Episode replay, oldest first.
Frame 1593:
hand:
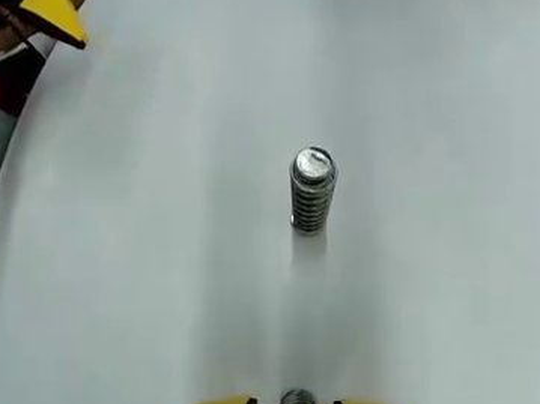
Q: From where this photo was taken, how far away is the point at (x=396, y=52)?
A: 198 millimeters.
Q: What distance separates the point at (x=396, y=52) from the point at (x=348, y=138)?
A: 92 millimeters.
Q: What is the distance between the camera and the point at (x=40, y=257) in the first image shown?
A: 161 millimeters.
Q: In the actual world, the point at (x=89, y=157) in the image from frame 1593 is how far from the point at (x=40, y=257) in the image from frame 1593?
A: 71 millimeters.
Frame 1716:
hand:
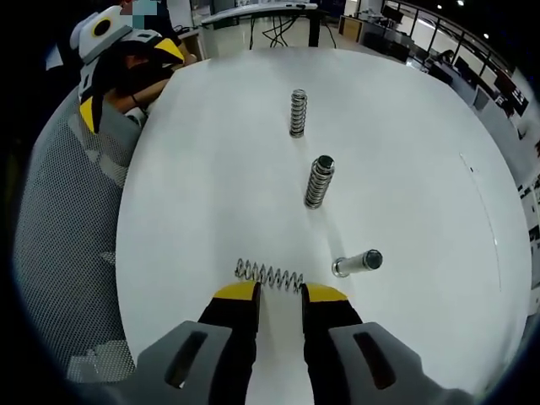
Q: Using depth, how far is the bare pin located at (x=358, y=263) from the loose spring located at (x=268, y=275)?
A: 73 millimeters.
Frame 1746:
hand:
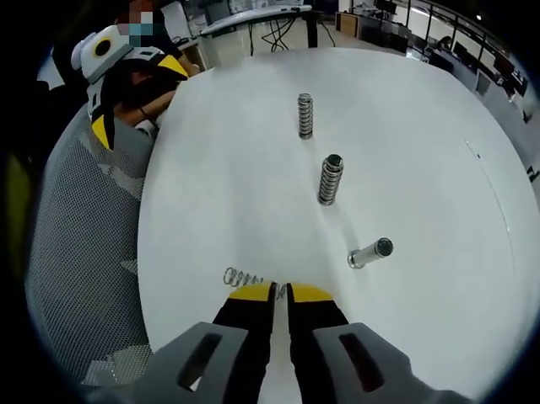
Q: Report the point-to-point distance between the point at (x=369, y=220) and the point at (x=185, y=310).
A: 199 millimeters.
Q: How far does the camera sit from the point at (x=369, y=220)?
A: 153 millimeters.
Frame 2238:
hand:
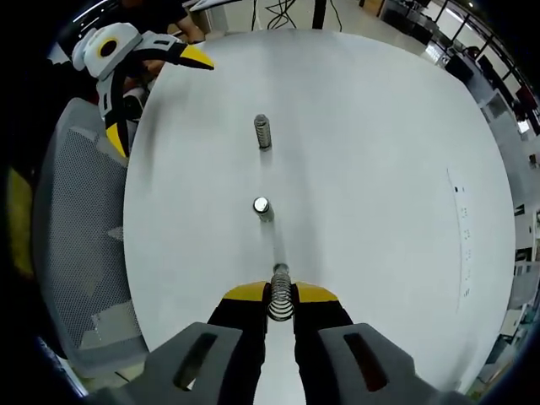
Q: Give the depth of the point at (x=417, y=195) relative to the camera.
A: 207 millimeters.
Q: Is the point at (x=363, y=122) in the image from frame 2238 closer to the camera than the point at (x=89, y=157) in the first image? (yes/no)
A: No.
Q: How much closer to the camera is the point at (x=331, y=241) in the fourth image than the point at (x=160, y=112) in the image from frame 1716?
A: 46 millimeters.
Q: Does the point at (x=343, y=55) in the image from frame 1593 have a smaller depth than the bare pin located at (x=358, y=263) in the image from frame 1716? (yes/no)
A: No.
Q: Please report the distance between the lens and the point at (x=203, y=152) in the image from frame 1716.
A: 191 millimeters.
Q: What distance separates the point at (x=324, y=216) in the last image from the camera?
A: 203 millimeters.
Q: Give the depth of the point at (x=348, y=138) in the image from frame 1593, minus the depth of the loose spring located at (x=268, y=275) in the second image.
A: 34 millimeters.
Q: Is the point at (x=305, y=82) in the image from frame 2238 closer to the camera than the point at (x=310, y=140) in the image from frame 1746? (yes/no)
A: No.
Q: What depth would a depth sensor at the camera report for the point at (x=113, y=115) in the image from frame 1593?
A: 194 millimeters.
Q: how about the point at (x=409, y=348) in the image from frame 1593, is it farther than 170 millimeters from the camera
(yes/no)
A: No.
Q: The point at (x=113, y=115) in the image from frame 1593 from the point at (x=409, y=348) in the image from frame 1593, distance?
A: 225 millimeters.
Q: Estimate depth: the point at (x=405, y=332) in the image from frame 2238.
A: 166 millimeters.
